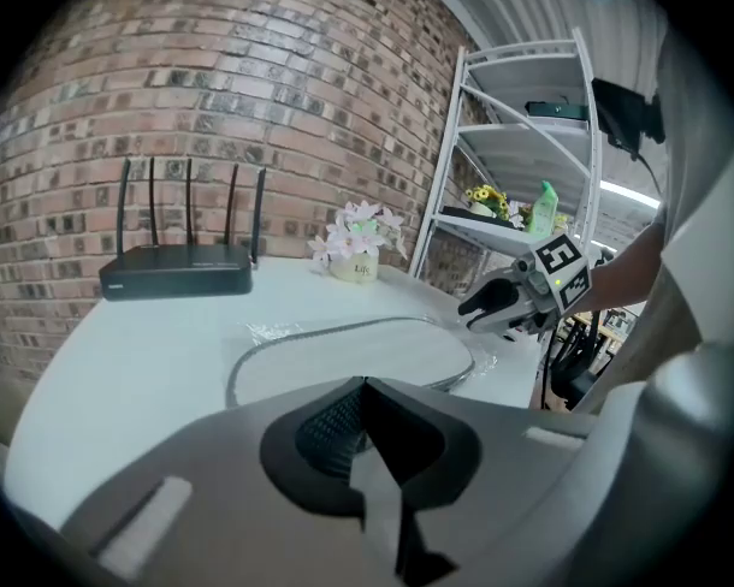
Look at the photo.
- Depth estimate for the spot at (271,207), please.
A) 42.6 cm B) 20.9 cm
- A
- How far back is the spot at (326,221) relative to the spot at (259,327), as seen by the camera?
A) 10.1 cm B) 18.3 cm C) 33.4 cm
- C
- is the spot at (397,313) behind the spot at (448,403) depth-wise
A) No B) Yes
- B
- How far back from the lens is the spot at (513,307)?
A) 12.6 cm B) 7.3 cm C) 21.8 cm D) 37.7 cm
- C
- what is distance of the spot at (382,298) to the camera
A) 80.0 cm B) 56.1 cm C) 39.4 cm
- C
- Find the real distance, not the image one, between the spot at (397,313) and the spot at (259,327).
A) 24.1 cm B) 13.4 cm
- A
